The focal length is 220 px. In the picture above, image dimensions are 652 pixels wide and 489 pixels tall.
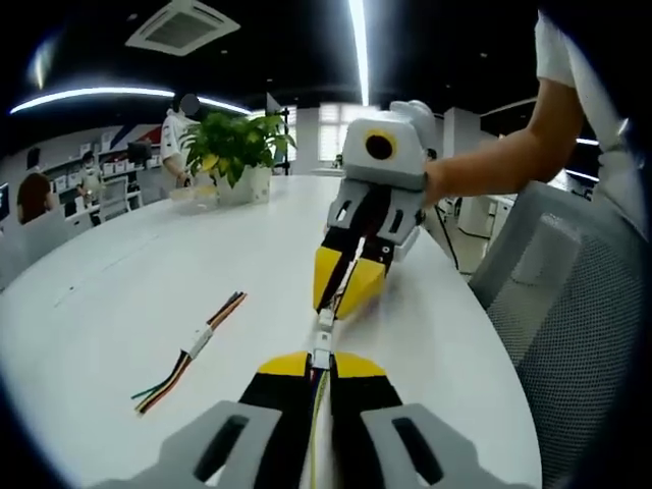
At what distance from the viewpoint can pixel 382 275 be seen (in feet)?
0.489

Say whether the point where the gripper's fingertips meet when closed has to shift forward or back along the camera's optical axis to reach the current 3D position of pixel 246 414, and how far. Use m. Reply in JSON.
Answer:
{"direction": "back", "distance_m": 0.077}

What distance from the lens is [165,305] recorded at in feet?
0.599

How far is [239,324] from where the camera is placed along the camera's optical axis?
0.174m

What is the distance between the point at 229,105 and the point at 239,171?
539.5 centimetres

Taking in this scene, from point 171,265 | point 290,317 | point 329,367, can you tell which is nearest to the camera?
point 329,367

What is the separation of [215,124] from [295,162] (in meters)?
5.192

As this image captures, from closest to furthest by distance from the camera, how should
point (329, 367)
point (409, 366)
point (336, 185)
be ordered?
point (329, 367)
point (409, 366)
point (336, 185)

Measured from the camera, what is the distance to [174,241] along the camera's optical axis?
0.351 m

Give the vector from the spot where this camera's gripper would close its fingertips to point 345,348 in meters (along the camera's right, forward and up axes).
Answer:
(0.020, 0.031, -0.024)

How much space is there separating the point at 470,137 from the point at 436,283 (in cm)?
531.9

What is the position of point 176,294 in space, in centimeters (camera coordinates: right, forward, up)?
(-16.8, 20.2, -4.7)

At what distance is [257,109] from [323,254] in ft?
20.908

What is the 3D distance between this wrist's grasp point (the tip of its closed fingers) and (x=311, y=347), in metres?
0.039

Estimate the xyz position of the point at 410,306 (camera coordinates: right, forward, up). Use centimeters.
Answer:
(8.9, 20.4, -5.4)

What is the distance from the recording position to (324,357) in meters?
0.118

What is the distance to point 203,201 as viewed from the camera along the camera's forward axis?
581 mm

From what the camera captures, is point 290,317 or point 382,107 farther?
point 382,107

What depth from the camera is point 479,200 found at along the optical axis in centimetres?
268.8

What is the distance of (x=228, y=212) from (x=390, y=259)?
1.701 feet

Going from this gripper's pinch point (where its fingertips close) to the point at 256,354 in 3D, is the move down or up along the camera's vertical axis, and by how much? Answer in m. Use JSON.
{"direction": "down", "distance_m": 0.026}

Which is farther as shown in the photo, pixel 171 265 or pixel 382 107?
pixel 382 107

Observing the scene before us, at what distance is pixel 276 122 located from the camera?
0.580 m

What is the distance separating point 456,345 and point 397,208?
0.436ft

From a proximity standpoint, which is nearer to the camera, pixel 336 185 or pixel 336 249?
pixel 336 249

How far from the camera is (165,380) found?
103mm

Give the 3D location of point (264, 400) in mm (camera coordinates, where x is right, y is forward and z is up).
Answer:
(-20, 58, -49)
